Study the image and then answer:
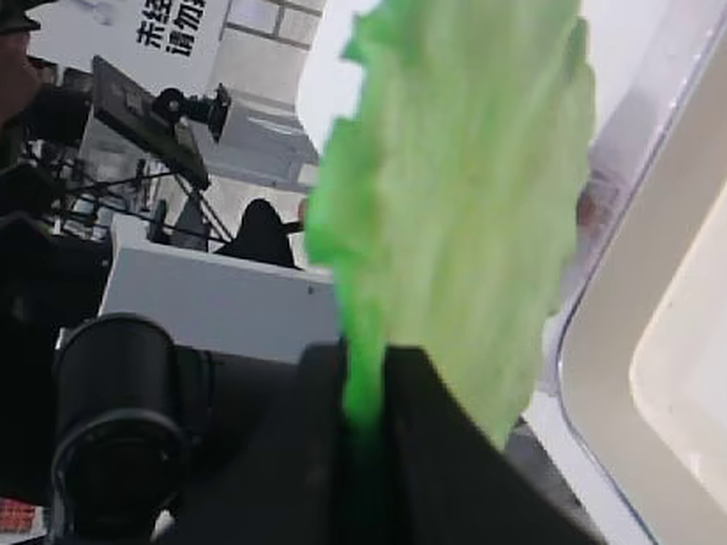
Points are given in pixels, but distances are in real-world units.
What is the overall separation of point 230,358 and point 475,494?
389 millimetres

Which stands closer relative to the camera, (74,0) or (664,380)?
(664,380)

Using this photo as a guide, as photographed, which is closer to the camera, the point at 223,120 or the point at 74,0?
the point at 223,120

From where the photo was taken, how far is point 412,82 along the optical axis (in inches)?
4.25

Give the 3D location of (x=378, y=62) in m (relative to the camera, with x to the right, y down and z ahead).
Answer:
(0.002, -0.026, 0.105)

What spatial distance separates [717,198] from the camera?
0.923 ft

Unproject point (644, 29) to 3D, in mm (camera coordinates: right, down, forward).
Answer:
(109, -95, 331)

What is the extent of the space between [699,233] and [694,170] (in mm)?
23

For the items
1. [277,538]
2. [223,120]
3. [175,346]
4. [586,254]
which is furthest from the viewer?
[223,120]

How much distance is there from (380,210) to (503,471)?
0.034 meters

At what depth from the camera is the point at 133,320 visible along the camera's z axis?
1.534 feet

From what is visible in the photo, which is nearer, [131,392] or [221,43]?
[131,392]

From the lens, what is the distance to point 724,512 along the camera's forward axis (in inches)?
10.32

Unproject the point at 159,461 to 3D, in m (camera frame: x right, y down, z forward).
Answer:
(-0.094, 0.087, 0.405)

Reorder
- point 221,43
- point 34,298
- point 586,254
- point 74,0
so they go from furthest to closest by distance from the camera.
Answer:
1. point 221,43
2. point 74,0
3. point 34,298
4. point 586,254

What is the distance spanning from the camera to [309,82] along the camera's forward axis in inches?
26.93

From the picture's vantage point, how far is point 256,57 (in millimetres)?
3321

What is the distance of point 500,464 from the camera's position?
0.284 ft

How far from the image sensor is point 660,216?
0.283m

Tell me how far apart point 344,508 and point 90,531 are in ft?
1.128

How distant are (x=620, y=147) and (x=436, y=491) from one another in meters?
0.274

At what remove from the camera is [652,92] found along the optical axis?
1.053 ft

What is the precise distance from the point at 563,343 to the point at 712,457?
0.058 meters
